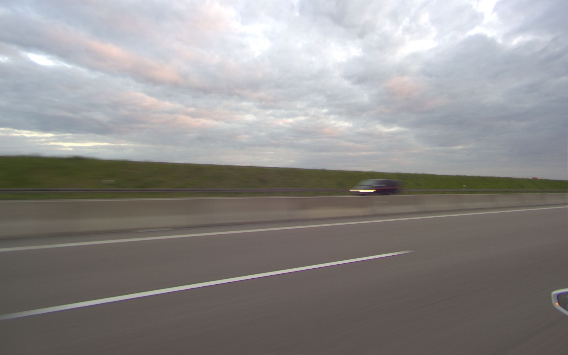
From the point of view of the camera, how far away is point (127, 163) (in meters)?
30.3

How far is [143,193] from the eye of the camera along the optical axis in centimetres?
2725

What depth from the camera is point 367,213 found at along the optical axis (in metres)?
12.3

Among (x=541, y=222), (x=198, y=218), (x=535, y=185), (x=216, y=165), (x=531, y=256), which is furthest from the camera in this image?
(x=535, y=185)

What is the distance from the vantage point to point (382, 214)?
1267 centimetres

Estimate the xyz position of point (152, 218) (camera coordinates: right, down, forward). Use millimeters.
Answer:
(-3801, 1055, 8276)

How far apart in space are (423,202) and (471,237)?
688 cm

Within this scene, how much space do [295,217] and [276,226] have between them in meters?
1.51

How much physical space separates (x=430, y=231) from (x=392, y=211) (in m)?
4.35

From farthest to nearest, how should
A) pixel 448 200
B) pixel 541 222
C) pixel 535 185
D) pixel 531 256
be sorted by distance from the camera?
pixel 535 185 > pixel 448 200 > pixel 541 222 > pixel 531 256

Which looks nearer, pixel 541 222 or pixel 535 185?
pixel 541 222

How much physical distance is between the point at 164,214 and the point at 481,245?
8325 mm

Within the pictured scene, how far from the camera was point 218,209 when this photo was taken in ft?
30.3

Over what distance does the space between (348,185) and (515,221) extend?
99.3ft

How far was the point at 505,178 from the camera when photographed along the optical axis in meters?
68.5

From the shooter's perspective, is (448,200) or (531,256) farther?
(448,200)

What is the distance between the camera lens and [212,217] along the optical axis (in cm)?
903

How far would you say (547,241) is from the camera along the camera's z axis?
7502mm

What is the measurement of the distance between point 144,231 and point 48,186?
23083 millimetres

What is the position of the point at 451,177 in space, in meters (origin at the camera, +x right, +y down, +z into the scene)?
(32.75, -0.30, 57.54)

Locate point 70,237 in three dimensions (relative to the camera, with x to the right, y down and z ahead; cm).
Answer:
(-521, 134, 704)

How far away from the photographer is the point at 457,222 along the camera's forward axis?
10637 millimetres

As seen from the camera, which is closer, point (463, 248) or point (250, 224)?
point (463, 248)
